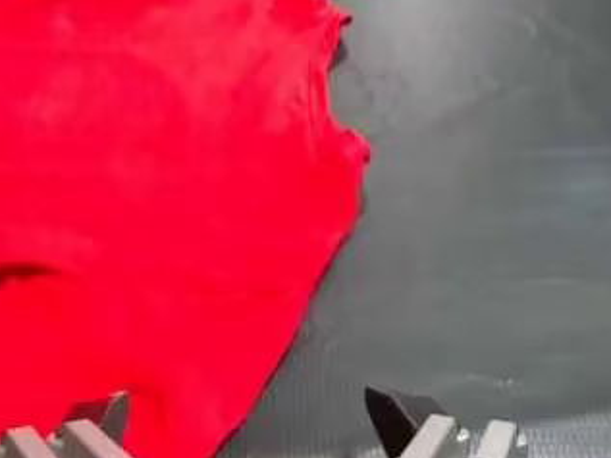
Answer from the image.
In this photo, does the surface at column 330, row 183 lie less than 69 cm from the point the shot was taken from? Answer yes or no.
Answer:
Yes.
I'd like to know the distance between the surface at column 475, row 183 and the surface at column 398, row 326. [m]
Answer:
Around 0.116 m.
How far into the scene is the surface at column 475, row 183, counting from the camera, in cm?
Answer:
Around 36.9 cm.
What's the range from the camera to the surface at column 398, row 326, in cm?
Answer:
Around 29.2 cm.
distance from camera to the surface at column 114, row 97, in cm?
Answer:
Around 43.3 cm.
